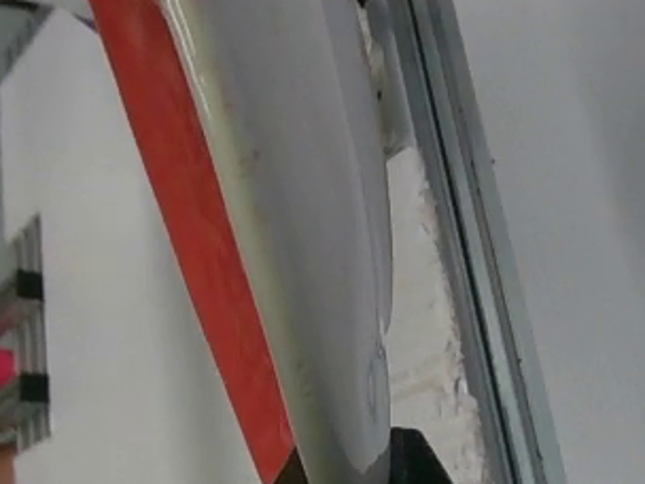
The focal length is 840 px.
Question: Hey, which is nearer the camera, the surface at 128,243 or the surface at 518,315? Answer in a sentence.
Answer: In the comparison between the surface at 128,243 and the surface at 518,315, the closer to the camera is the surface at 518,315.

Question: Hey, which is nearer the camera, the surface at 147,277 or the surface at 531,130? Answer in a sentence.
Answer: In the comparison between the surface at 147,277 and the surface at 531,130, the closer to the camera is the surface at 531,130.

Question: Hey, which is nearer the camera, the surface at 382,15 or the surface at 399,459? Answer in a sentence.
Answer: In the comparison between the surface at 382,15 and the surface at 399,459, the closer to the camera is the surface at 399,459.

Question: depth from camera for the surface at 412,62
(Unit: cm) Answer in a sentence.
Answer: The surface at 412,62 lies at roughly 48.8 centimetres from the camera.

